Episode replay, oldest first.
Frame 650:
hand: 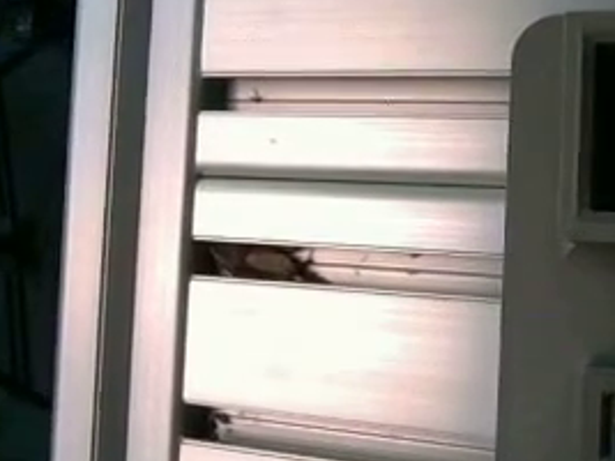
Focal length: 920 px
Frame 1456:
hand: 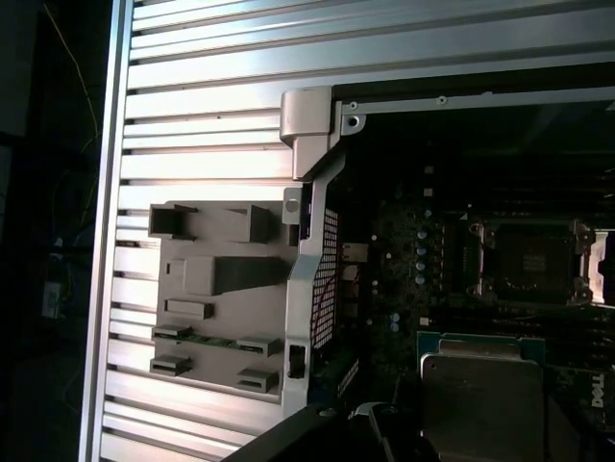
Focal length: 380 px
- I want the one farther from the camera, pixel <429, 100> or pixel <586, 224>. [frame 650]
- Pixel <429, 100>.
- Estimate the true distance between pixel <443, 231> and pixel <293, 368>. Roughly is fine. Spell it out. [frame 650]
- Two inches.
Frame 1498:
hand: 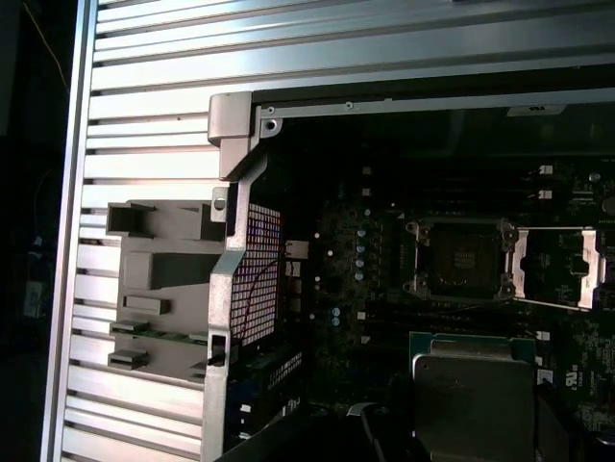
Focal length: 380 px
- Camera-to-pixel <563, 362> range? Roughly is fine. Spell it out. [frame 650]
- Eight inches.
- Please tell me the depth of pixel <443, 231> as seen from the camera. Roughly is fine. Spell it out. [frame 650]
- Nine inches.
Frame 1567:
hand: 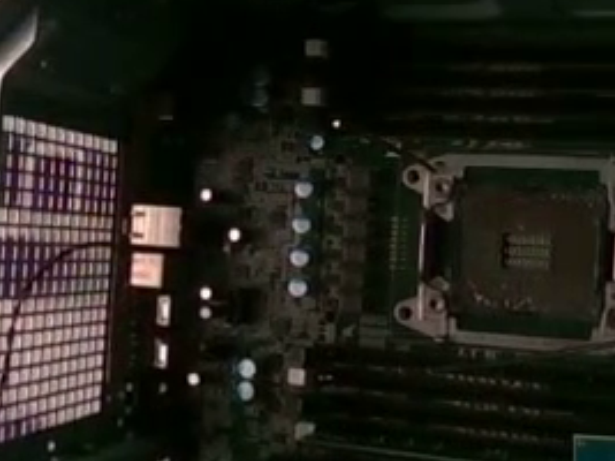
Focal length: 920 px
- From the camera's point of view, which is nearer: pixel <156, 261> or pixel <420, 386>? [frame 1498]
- Pixel <420, 386>.
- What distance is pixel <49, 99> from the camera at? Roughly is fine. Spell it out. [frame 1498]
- Fifty-five inches.
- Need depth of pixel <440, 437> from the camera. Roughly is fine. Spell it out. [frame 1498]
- Five inches.
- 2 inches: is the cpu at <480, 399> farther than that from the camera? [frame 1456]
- Yes.
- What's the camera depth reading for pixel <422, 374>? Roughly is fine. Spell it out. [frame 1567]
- Thirteen inches.
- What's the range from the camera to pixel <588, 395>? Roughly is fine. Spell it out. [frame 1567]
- Thirteen inches.
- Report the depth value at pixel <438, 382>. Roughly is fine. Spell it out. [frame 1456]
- Five inches.
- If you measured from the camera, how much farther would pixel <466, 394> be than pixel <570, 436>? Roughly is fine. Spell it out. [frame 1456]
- One inch.
